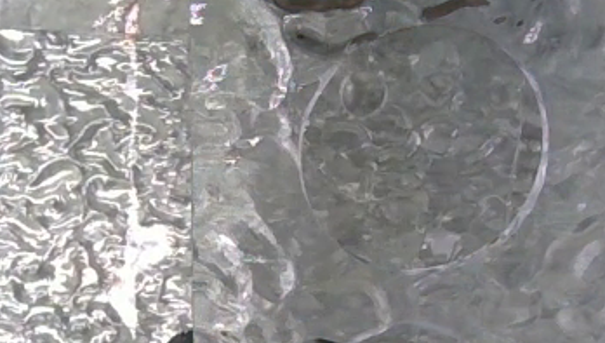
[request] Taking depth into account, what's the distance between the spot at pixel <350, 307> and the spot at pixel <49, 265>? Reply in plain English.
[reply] Straight-line distance, the spot at pixel <350, 307> to the spot at pixel <49, 265>: 0.108 m.
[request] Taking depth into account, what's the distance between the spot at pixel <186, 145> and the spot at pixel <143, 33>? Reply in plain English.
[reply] Straight-line distance, the spot at pixel <186, 145> to the spot at pixel <143, 33>: 0.030 m.
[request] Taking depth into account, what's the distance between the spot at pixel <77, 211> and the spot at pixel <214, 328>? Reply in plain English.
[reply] Straight-line distance, the spot at pixel <77, 211> to the spot at pixel <214, 328>: 0.089 m.
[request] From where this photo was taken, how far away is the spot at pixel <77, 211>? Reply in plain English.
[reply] Looking through the camera, the spot at pixel <77, 211> is about 0.200 m away.
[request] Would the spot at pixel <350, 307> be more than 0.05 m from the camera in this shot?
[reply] yes
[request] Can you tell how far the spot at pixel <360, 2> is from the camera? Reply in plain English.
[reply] The estimated depth of the spot at pixel <360, 2> from the camera is 0.115 m.
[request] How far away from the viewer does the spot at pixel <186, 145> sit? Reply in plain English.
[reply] The spot at pixel <186, 145> has a depth from the camera of 0.198 m.
